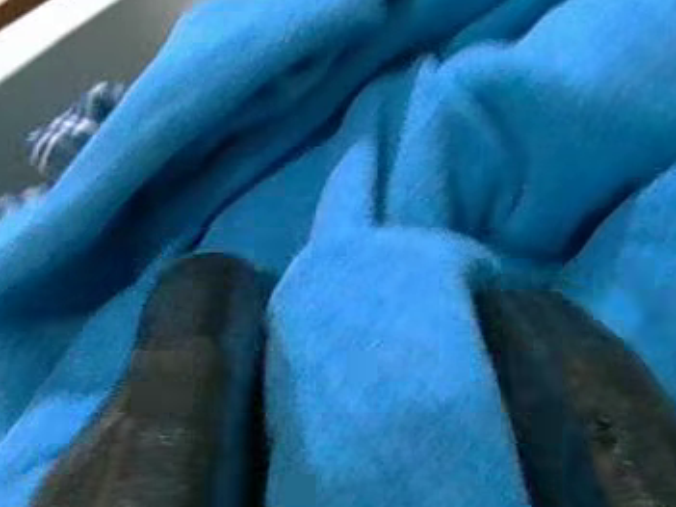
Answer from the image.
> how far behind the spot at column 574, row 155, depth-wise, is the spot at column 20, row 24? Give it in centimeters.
19.6 cm
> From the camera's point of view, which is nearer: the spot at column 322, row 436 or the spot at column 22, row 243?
the spot at column 322, row 436
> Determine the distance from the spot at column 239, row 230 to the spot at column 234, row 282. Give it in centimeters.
3.0 cm
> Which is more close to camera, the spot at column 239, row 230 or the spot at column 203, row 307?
the spot at column 203, row 307
